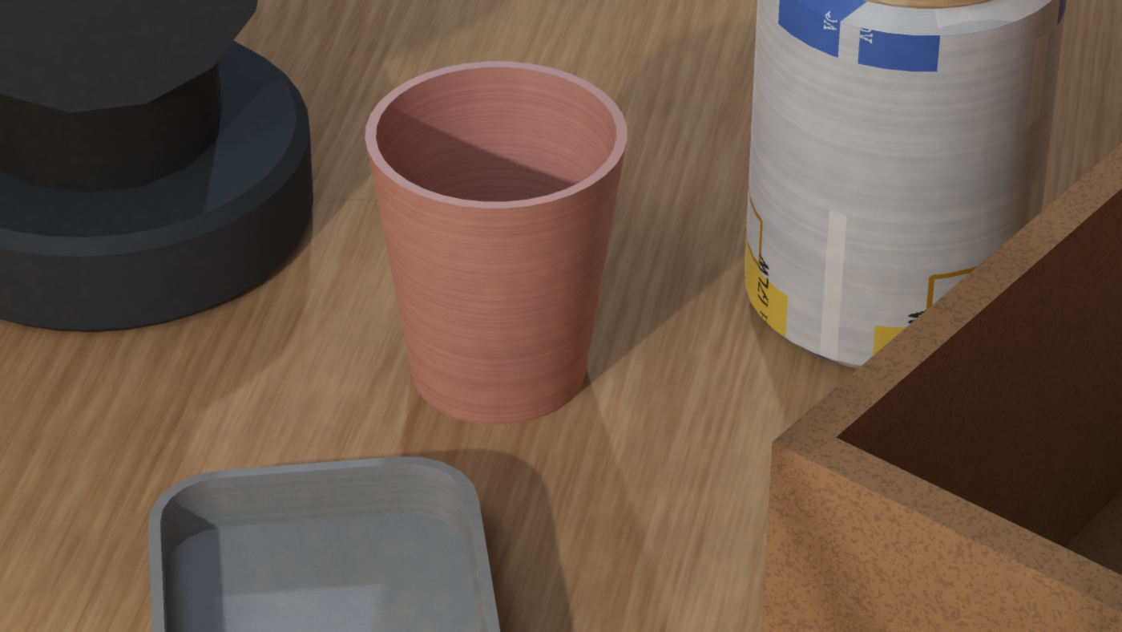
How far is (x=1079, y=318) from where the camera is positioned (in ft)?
2.733

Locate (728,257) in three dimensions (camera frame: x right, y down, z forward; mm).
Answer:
(52, -18, 1000)

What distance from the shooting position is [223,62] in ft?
3.356

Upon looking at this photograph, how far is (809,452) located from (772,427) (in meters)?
0.197

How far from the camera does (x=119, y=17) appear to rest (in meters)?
0.913

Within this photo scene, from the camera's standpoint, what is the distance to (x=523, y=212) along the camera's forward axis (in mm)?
877

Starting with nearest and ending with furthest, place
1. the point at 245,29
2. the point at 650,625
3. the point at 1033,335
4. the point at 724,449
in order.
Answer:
1. the point at 1033,335
2. the point at 650,625
3. the point at 724,449
4. the point at 245,29

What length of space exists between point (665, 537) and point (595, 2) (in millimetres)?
281

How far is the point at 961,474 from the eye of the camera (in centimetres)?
81.0

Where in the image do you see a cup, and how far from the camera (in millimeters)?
(497, 261), 889 millimeters

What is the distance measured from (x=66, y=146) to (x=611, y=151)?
0.548ft

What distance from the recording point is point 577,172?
36.83 inches

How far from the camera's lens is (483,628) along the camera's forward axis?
0.848 metres

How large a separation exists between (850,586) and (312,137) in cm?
35.9

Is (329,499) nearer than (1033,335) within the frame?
No

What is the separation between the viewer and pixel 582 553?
35.05 inches

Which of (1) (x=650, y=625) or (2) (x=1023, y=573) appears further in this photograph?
(1) (x=650, y=625)

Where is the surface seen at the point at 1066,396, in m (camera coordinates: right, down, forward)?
(0.132, 0.021, 0.847)
